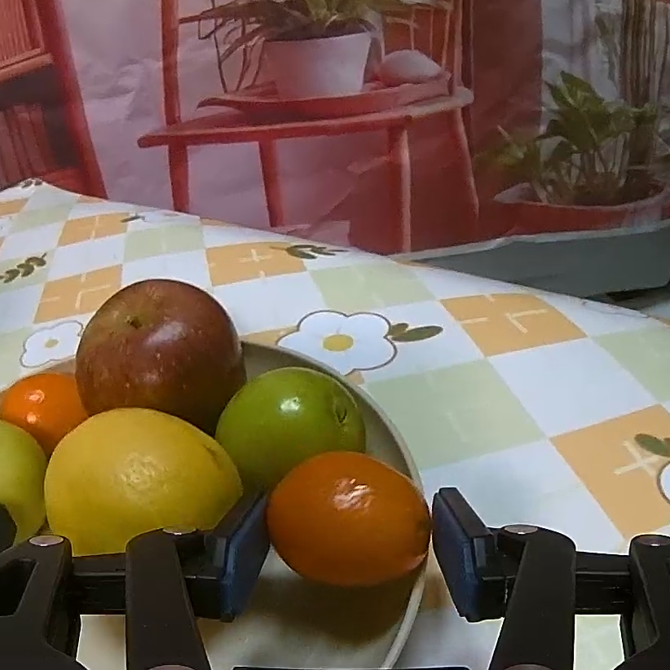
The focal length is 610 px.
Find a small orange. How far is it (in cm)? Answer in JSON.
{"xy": [345, 520], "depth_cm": 12.6}
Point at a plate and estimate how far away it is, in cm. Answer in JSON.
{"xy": [295, 623], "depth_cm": 16.4}
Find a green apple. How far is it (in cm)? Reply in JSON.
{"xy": [290, 416], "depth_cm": 17.5}
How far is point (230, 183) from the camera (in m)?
0.817
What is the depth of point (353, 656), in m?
0.148
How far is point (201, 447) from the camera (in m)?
0.158
